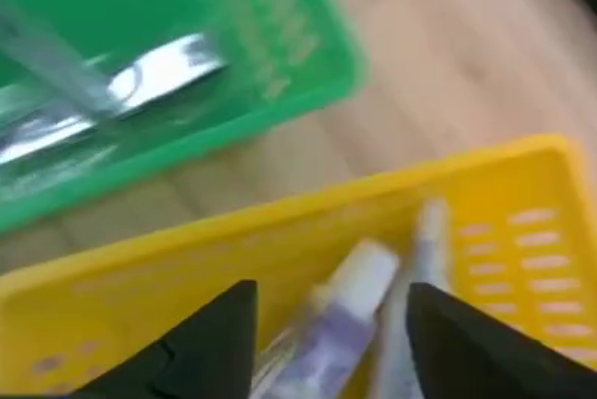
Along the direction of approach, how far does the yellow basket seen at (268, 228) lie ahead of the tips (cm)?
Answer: 1.3 cm
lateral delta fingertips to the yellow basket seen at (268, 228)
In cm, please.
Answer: 1.7 cm left
